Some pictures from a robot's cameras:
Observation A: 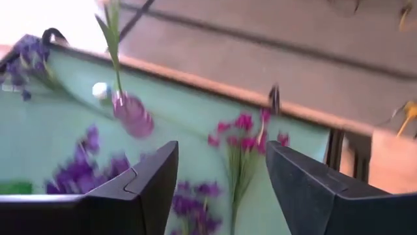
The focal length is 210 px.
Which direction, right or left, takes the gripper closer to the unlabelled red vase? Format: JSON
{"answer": "left"}

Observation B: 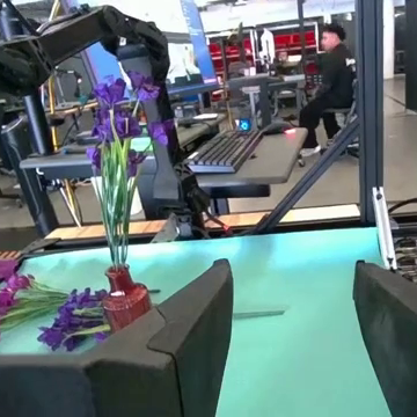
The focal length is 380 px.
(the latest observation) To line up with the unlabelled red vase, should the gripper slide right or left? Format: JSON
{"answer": "left"}

